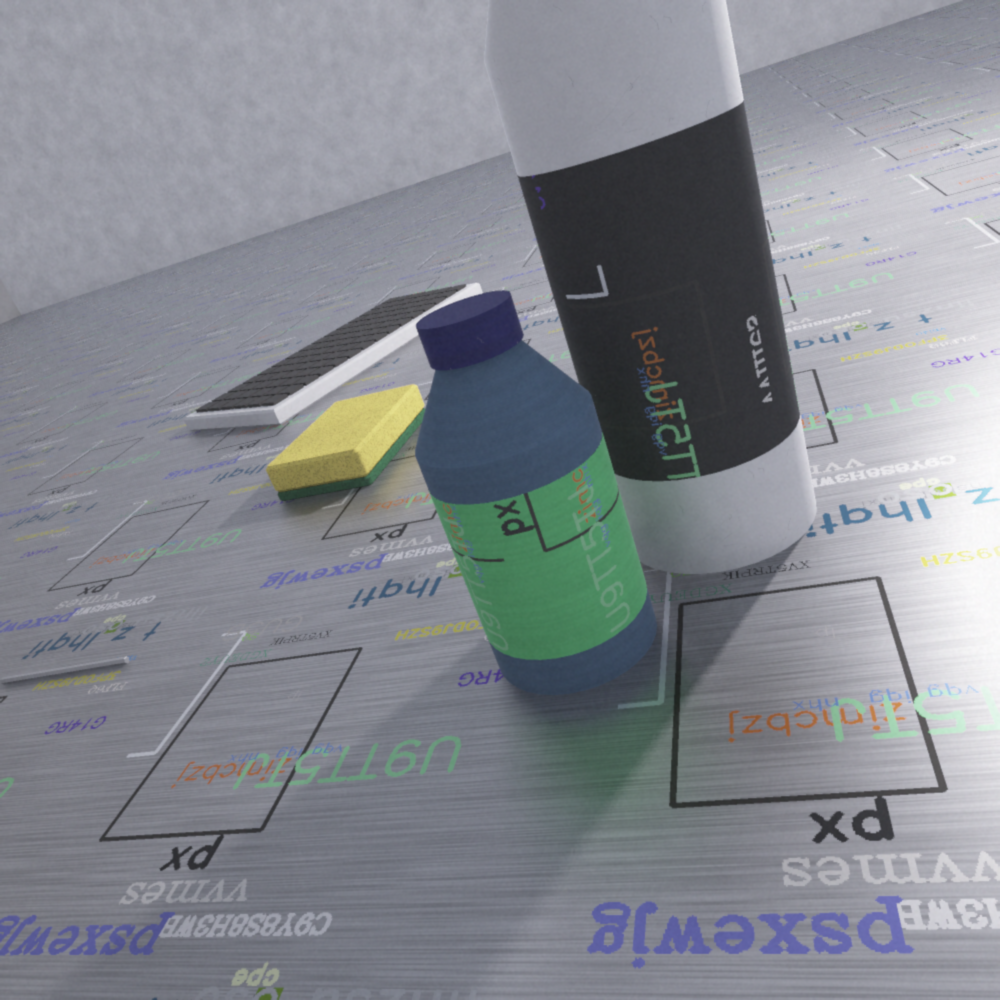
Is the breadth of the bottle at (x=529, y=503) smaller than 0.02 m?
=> No.
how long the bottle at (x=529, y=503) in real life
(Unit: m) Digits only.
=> 0.130
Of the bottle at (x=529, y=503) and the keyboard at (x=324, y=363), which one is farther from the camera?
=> keyboard
